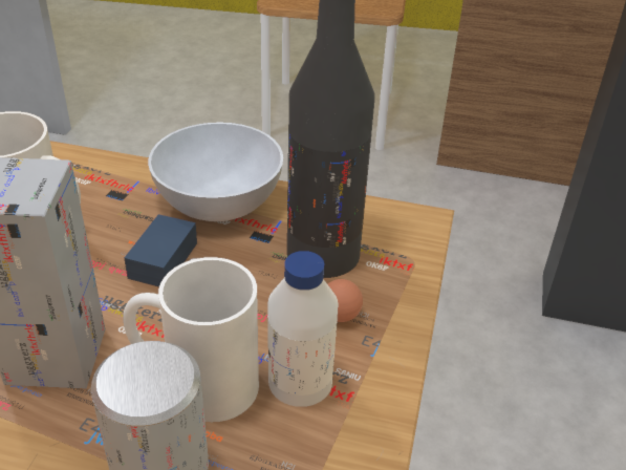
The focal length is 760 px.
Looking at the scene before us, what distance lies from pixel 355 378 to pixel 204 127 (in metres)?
0.357

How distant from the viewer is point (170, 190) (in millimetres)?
769

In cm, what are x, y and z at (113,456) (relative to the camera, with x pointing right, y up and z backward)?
(-13.9, -15.4, -52.7)

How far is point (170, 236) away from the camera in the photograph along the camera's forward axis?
0.761 metres

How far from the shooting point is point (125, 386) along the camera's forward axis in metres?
0.511

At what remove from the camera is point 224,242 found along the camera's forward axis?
0.799m

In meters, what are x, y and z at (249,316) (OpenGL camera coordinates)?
(-0.048, -0.061, -0.572)

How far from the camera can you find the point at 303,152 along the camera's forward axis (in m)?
0.677

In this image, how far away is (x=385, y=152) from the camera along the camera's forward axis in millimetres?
2502

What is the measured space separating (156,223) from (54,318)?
0.672 feet

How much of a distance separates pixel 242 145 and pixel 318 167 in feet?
0.715

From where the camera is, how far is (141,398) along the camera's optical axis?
1.653 ft

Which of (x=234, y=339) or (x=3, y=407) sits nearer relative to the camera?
(x=234, y=339)

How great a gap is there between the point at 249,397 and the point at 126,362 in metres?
0.135

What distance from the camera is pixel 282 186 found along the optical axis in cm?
88.1

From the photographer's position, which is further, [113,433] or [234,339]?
[234,339]

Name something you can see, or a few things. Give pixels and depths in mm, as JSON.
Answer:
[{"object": "bowl", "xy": [216, 169], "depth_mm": 880}, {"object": "block", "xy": [160, 250], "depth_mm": 745}, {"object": "can", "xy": [152, 421], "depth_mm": 493}, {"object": "ball", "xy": [346, 299], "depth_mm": 691}]

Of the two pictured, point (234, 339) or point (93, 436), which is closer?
point (234, 339)
